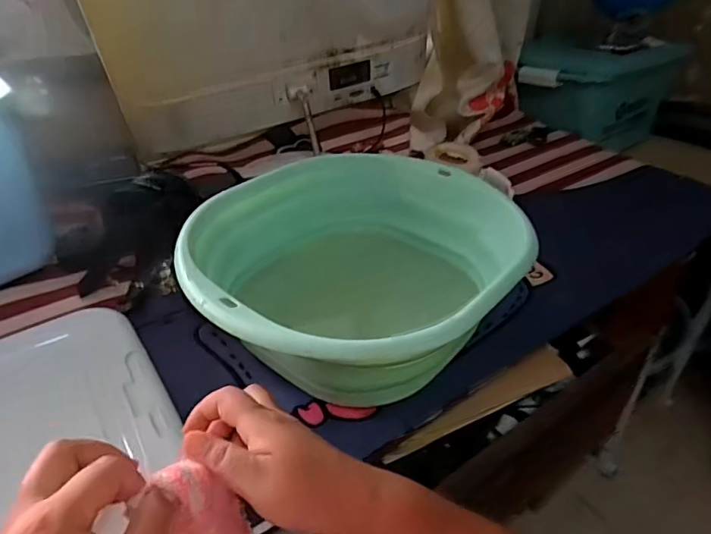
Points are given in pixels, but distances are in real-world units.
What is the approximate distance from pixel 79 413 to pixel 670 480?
53.54 inches

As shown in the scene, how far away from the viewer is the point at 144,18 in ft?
2.235

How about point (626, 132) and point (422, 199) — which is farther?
point (626, 132)

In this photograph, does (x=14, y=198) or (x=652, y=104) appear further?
(x=652, y=104)

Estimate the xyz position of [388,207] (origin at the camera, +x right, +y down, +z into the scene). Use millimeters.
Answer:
(40, -71, 603)

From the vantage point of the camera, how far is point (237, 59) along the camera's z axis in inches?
29.72

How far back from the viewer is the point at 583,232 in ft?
2.618

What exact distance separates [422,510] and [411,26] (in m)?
0.757

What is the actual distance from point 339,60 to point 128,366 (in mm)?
574

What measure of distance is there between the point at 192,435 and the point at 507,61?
95.1cm

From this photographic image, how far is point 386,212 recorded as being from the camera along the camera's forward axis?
1.975ft

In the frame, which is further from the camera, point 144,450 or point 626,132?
point 626,132

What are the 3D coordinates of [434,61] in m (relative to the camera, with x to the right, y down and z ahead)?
(0.143, -0.370, 0.905)

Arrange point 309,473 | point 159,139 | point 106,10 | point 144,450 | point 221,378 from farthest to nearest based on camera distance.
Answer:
1. point 159,139
2. point 106,10
3. point 221,378
4. point 144,450
5. point 309,473

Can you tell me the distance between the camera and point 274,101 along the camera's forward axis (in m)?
0.802

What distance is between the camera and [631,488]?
4.322ft

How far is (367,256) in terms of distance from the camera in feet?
1.975

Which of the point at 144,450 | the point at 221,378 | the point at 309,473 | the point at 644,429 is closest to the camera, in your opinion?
the point at 309,473

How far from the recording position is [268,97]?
79.7 centimetres

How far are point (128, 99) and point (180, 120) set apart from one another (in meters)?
0.075

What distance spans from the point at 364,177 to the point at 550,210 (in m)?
0.386

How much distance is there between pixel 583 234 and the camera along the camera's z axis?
798 mm

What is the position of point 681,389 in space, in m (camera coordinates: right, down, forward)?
(0.845, 0.317, 1.302)
